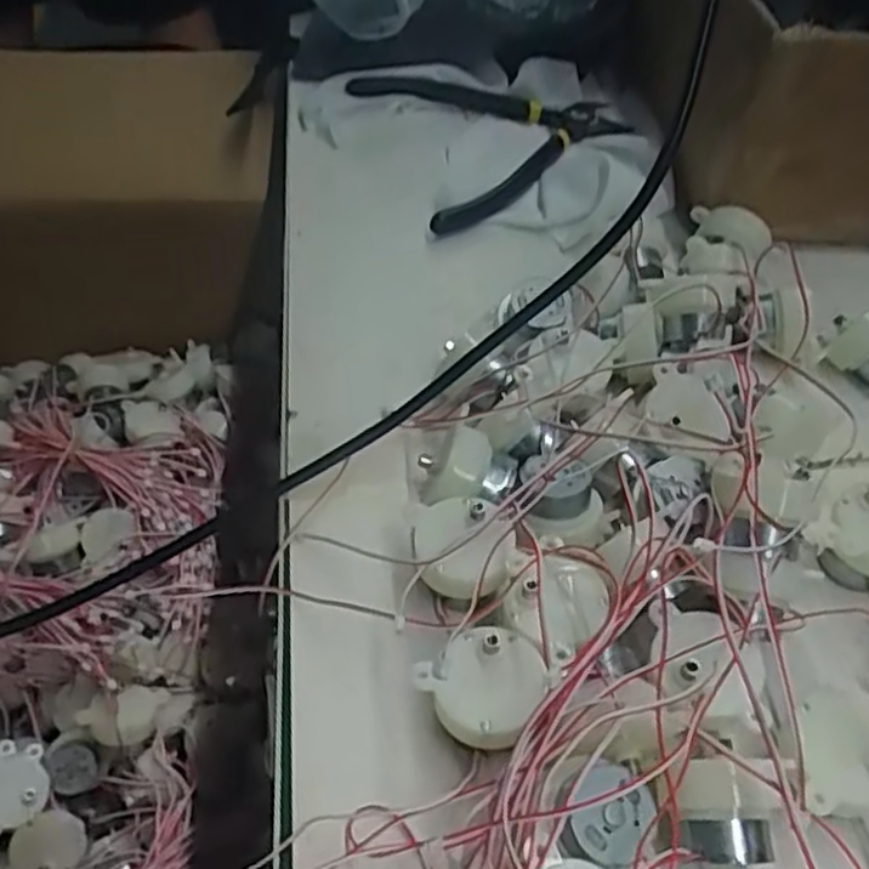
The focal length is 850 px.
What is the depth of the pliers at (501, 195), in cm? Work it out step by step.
Opposite edges: (346, 83), (633, 132)
Physical span across the line of sight ≈ 16.3 cm
Apparent span = √((633 - 346)² + (132 - 83)²) = 291 px
Depth = focal length × physical span / apparent span = 850 × 16.3 / 291 = 47.6 cm
